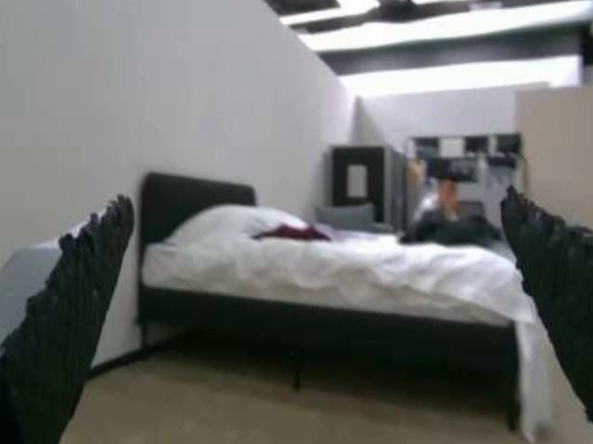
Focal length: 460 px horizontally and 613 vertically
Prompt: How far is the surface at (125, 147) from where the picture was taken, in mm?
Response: About 2604 millimetres

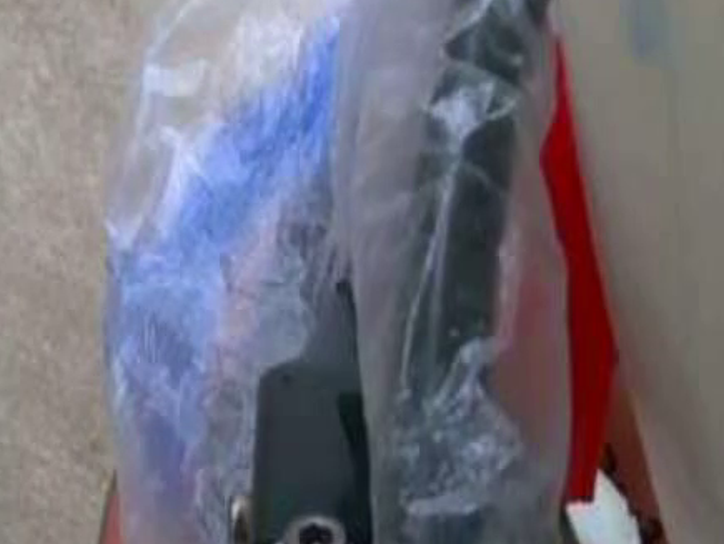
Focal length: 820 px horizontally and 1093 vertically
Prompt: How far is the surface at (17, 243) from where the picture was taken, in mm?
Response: About 551 millimetres

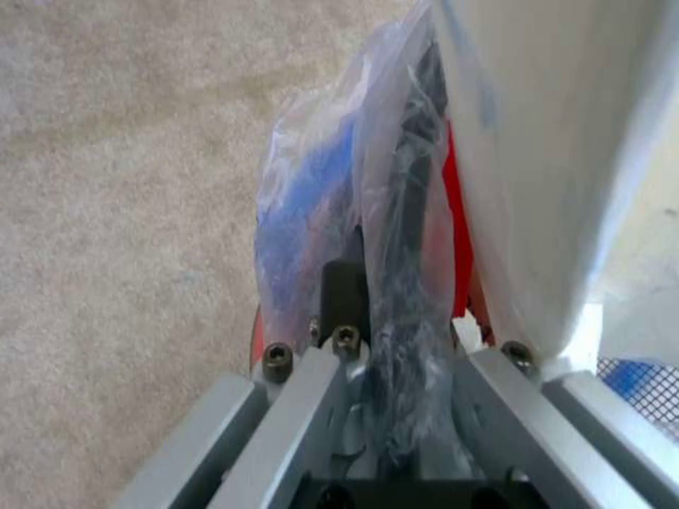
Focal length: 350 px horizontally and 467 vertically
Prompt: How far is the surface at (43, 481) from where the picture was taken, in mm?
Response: About 350 millimetres

